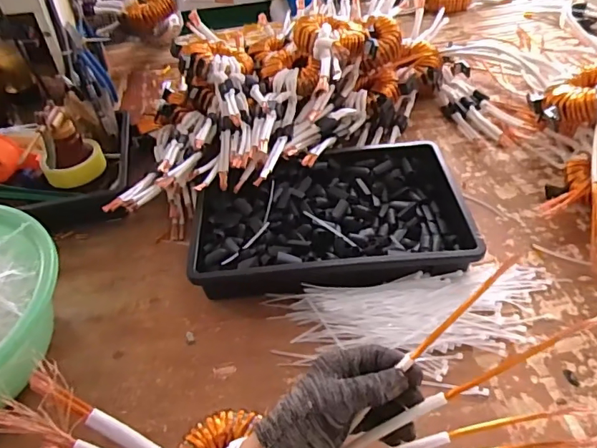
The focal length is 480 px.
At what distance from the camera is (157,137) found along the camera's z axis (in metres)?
0.854

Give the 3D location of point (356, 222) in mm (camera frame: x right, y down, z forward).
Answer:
(81, -2, 674)

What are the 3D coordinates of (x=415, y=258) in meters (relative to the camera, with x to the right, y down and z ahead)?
(0.148, 0.044, 0.609)

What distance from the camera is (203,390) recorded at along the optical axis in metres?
0.554

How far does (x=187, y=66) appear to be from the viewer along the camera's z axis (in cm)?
80.8

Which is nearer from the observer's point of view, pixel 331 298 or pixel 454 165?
pixel 331 298

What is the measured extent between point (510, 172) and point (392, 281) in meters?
0.330

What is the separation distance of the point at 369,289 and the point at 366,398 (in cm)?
24.6

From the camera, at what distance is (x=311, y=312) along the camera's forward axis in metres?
0.603

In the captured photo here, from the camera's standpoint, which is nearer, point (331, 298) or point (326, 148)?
point (331, 298)

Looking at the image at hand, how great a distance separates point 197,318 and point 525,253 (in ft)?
1.490

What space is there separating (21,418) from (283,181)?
1.440 feet

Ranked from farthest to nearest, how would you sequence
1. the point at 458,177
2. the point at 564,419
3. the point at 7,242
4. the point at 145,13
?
the point at 145,13 → the point at 458,177 → the point at 7,242 → the point at 564,419

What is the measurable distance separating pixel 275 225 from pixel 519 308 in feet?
1.079

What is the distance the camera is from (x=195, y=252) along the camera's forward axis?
62.0 cm

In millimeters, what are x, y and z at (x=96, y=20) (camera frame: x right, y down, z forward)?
(-523, -527, 1247)

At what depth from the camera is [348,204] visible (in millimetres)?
705

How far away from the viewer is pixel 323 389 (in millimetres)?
375

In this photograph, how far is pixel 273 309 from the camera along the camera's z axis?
630 millimetres

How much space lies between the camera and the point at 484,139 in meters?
0.836

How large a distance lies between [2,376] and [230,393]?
0.759 feet

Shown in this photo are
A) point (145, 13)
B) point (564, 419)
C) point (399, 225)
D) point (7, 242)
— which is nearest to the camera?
point (564, 419)
